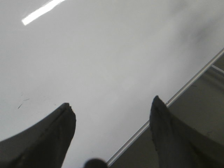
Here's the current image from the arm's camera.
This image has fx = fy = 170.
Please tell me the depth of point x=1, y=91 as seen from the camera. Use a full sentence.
The z-distance from the camera to point x=1, y=91 is 0.317 meters.
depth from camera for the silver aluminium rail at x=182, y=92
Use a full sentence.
The image puts the silver aluminium rail at x=182, y=92 at a depth of 0.530 meters.
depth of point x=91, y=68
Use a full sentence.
The image puts point x=91, y=68 at a depth of 0.391 meters.
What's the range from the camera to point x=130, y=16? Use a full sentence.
The distance from the camera to point x=130, y=16 is 0.404 meters.
